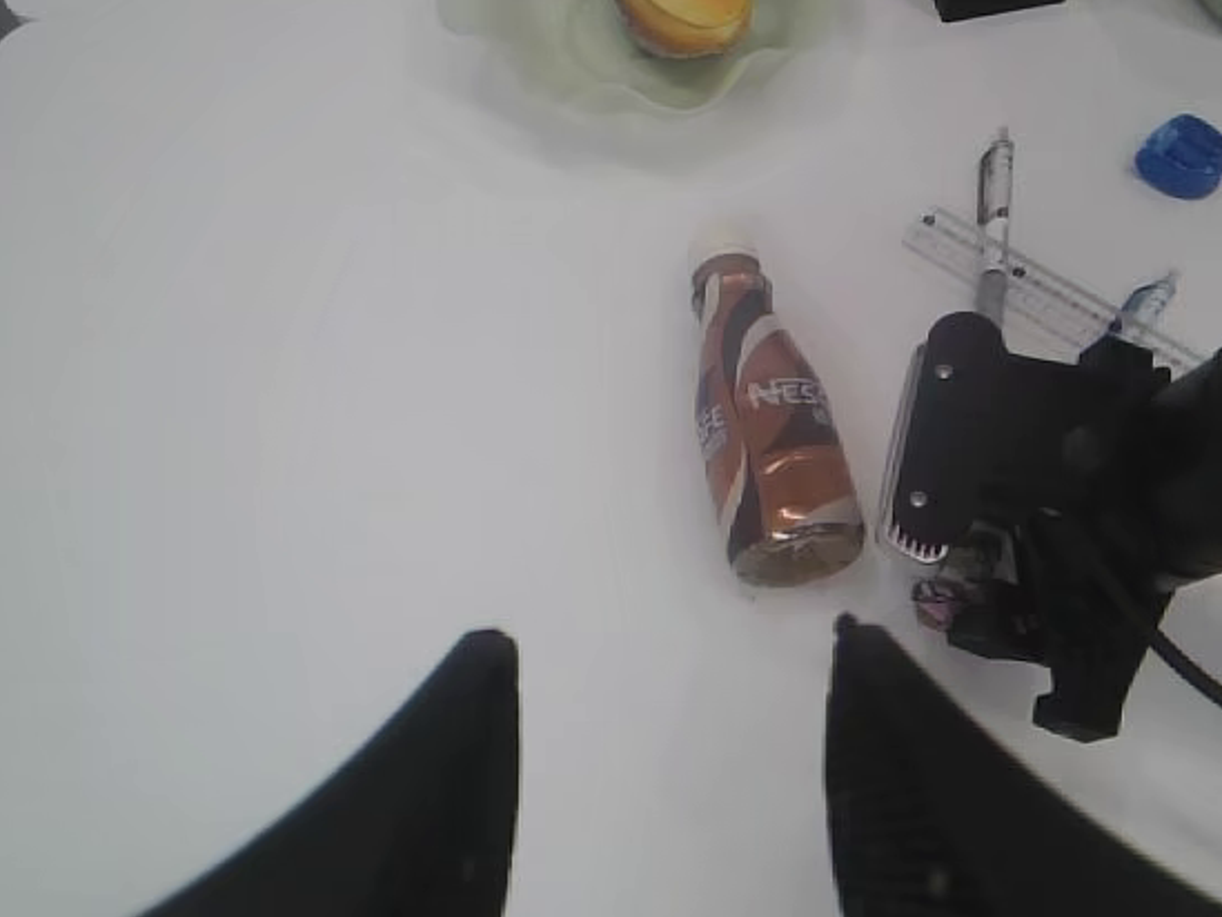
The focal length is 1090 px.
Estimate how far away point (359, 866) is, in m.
0.074
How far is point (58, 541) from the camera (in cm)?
48.8
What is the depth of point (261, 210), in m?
0.569
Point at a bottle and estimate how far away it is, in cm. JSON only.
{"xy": [777, 475], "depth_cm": 42.6}
